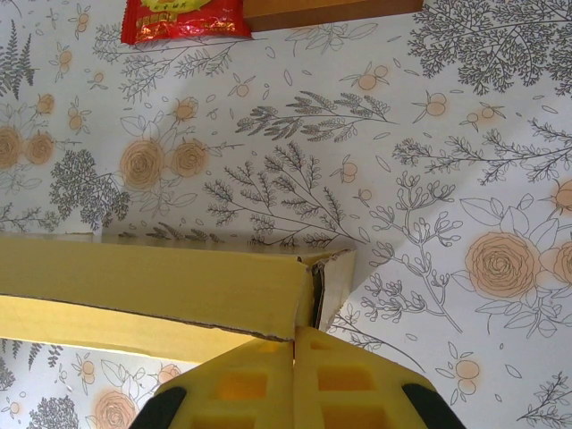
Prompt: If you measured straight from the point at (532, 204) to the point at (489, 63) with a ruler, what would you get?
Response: 9.1 cm

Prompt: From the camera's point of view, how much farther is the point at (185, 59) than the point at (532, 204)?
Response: 6.7 cm

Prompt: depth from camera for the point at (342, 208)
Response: 23.2 cm

